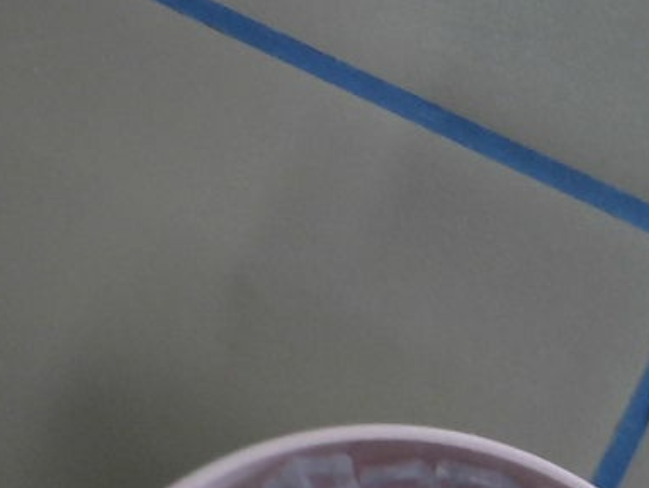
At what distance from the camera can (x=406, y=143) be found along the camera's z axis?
30.8 cm

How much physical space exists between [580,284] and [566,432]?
56mm

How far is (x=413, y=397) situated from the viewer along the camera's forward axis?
299mm

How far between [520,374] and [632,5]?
14.9 cm

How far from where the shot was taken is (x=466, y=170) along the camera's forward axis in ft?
1.006

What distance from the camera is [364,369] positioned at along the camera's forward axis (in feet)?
0.986

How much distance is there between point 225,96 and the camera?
0.312m

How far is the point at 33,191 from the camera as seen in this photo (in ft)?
1.019

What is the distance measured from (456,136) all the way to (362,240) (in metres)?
0.054

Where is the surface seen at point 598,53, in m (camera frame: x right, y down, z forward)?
(0.106, -0.073, 0.310)

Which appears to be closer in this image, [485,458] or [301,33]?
[485,458]

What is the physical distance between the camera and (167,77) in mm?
314

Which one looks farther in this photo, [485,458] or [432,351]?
[432,351]

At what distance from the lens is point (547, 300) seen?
0.301 meters

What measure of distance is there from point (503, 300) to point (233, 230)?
10.8 centimetres

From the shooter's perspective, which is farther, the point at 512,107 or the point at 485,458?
the point at 512,107

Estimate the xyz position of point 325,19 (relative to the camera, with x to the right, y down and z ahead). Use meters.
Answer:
(0.000, -0.088, 0.314)

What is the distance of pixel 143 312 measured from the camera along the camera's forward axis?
0.305 m

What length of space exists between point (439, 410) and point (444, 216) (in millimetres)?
74

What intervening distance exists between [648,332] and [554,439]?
0.054 meters

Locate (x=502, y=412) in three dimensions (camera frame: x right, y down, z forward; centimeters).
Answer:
(6.8, 6.4, 29.8)
